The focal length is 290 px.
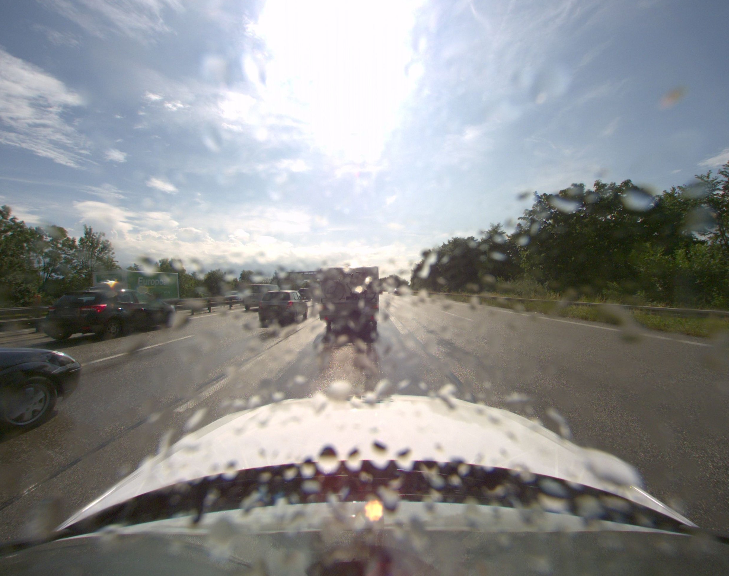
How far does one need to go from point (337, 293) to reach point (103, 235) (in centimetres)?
4707

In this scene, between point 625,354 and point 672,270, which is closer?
point 625,354

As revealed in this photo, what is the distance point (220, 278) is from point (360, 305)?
69241mm

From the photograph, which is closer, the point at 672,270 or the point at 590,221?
the point at 672,270

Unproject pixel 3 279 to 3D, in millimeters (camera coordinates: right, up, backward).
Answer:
(-33075, 793, -26362)

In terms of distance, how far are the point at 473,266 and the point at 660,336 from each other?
33725 millimetres

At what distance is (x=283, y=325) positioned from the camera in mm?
12388

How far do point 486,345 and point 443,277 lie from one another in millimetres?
47039

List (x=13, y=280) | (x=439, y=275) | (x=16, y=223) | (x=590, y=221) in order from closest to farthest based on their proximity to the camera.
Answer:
(x=590, y=221) → (x=13, y=280) → (x=16, y=223) → (x=439, y=275)

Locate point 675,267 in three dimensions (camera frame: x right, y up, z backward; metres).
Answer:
(14.13, 0.93, -13.06)

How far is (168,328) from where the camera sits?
1169 centimetres

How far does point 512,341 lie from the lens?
8.00 m

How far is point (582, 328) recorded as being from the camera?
10.3 metres

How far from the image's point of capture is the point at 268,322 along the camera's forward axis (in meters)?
12.6

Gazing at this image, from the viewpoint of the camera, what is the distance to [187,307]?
57.2 ft

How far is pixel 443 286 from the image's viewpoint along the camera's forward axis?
5336cm

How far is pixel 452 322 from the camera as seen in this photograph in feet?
42.1

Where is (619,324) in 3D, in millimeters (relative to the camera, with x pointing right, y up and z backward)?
(10225, -1422, -11515)

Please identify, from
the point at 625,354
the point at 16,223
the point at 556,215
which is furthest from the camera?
the point at 16,223

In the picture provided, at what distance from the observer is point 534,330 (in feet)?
32.1

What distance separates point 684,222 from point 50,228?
203ft

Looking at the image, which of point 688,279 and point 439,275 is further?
point 439,275

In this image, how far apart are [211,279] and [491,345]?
2856 inches
